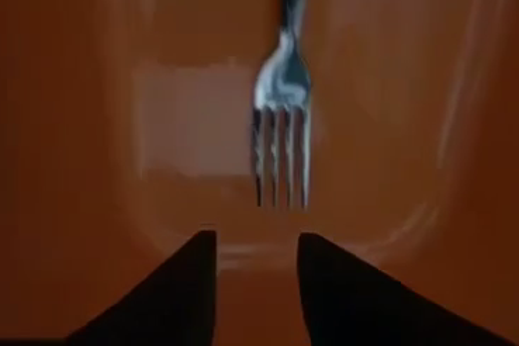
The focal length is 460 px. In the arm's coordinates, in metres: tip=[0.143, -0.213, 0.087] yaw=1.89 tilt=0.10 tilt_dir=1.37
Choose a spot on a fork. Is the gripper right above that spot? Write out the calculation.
Fork: pixel (282, 101)
Where the gripper would land: (227, 134)
Error right in the picture ≈ 0.023 m
Error up in the picture ≈ 0.015 m
Picture right, in the arm's axes = (cos(yaw), sin(yaw)) = (cos(1.89), sin(1.89)) = (-0.314, 0.949)
Picture up, in the arm's axes = (-sin(yaw), cos(yaw)) = (-0.949, -0.314)
Move = error right · picture right + error up · picture up = 0.023 · (-0.314, 0.949) + 0.015 · (-0.949, -0.314) = (-0.021, 0.017) m
Goal = tip + move = (0.143, -0.213) + (-0.021, 0.017) = (0.122, -0.196) m
Length of the move = √((-0.021)² + 0.017²) = 0.027 m
Lined up (within 0.02 m)? 0.027 ≥ 0.02, so no
